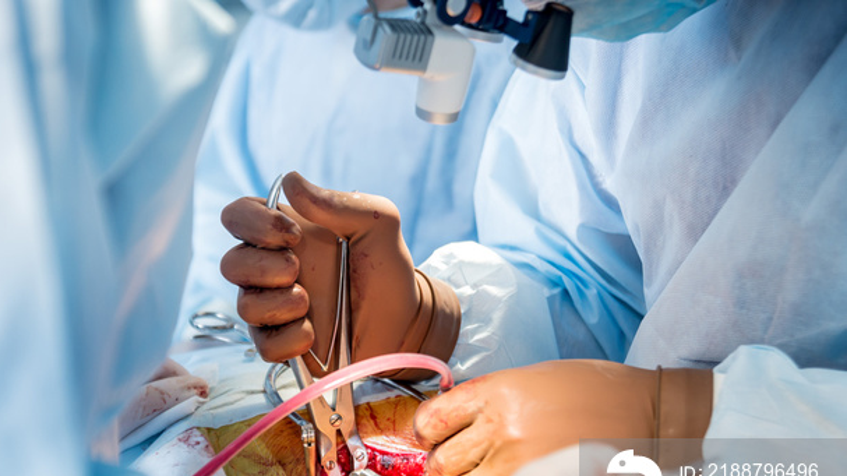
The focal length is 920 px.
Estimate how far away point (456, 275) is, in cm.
70.8
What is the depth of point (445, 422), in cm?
52.8
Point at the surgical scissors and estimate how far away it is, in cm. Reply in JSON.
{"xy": [339, 398], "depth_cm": 54.5}
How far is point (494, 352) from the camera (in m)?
0.659
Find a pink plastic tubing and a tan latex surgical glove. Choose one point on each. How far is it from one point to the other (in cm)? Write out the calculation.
Pink plastic tubing: pixel (306, 398), depth ≈ 46.7 cm
Tan latex surgical glove: pixel (550, 416), depth ≈ 50.6 cm
Difference across the image ≈ 13.3 cm
Depth difference = 50.6 - 46.7 = 3.9 cm
Straight-line distance = √(difference across the image² + depth difference²) = √(13.3² + 3.9²) = 13.9 cm
